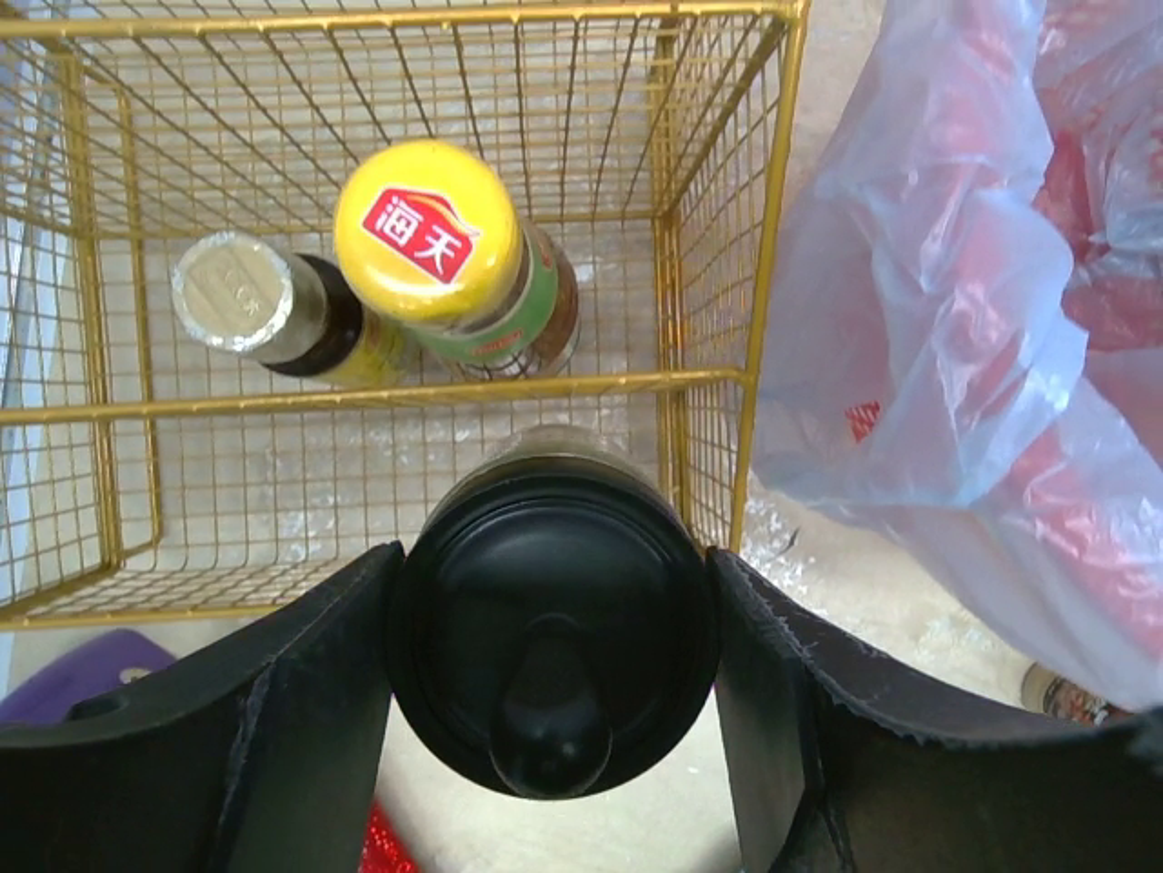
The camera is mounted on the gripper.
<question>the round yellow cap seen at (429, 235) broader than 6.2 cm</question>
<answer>No</answer>
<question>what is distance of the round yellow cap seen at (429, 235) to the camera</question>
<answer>4.8 in</answer>
